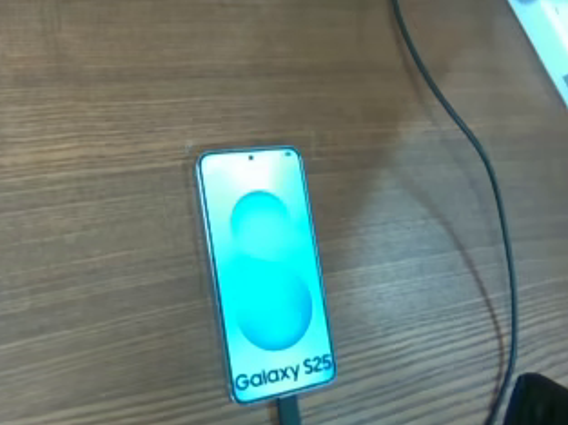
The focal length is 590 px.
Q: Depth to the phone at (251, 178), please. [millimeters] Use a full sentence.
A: The phone at (251, 178) appears at a camera distance of 354 millimeters.
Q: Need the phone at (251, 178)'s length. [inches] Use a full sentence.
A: Measured along its longest side, the phone at (251, 178) is about 5.6 inches.
